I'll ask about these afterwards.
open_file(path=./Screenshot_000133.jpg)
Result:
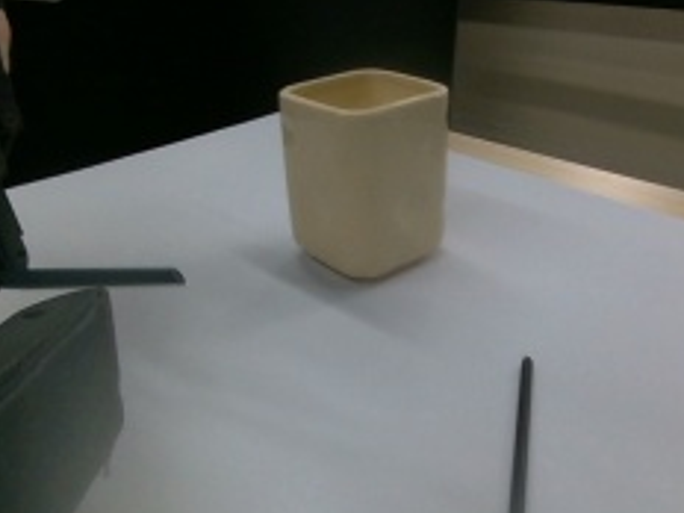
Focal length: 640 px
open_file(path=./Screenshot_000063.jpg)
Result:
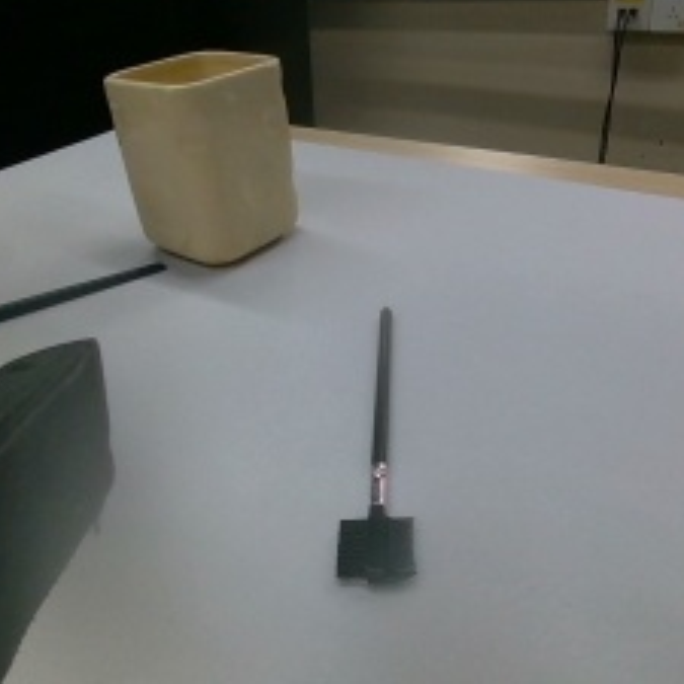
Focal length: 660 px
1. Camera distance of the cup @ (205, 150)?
about 36.1 cm
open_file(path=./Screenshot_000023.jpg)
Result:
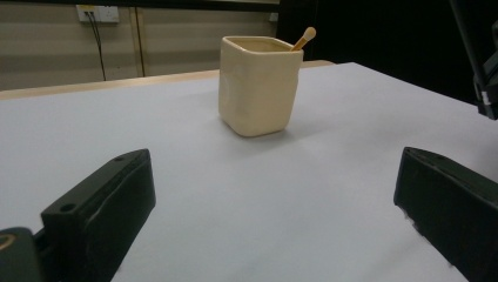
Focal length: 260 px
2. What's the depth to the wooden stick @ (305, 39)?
about 29.1 cm
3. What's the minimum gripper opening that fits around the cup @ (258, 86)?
about 9.6 cm
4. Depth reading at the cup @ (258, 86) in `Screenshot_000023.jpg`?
about 28.5 cm
